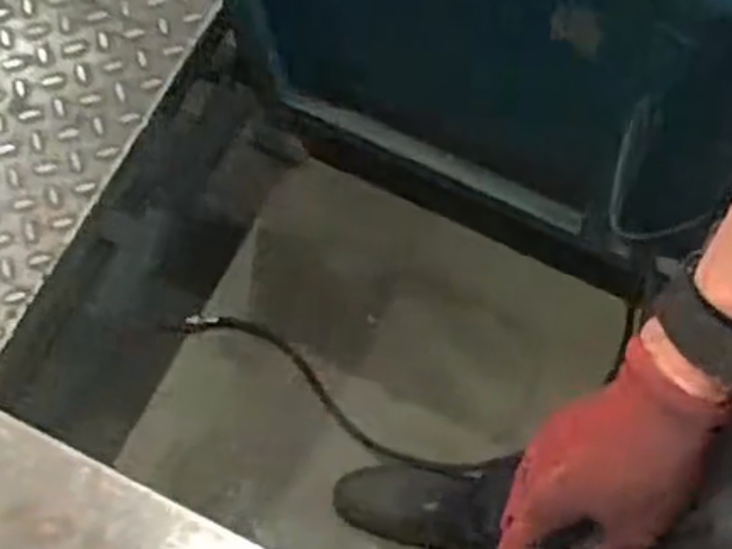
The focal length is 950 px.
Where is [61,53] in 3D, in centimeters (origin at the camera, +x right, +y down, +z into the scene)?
(-33.4, -23.8, 112.5)

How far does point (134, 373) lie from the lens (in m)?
1.261

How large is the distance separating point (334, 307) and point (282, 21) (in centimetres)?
40.1

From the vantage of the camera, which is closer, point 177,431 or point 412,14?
point 412,14

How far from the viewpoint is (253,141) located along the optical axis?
1.369 m

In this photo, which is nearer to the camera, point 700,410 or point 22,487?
point 700,410

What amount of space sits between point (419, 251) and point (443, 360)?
0.165 meters

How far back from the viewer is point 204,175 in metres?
1.348

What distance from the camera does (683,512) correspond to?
421 millimetres

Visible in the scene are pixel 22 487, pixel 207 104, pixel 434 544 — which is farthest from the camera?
pixel 207 104

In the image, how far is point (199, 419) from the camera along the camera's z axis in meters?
1.257

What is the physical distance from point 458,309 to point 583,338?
7.46 inches

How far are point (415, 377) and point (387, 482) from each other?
17.3cm

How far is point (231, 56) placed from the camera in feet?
4.396

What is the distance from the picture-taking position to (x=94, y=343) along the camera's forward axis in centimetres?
124.7

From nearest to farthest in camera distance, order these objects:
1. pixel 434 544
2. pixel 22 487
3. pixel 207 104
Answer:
1. pixel 22 487
2. pixel 434 544
3. pixel 207 104

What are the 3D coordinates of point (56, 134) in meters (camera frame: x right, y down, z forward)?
(-0.331, -0.145, 1.085)

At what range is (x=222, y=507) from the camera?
122.8 centimetres

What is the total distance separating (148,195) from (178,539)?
0.882 m

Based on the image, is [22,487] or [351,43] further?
[351,43]

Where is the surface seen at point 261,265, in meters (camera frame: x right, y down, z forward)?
(-0.143, -0.009, 1.353)

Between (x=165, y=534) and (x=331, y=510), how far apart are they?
75.1cm

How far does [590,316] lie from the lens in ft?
4.536
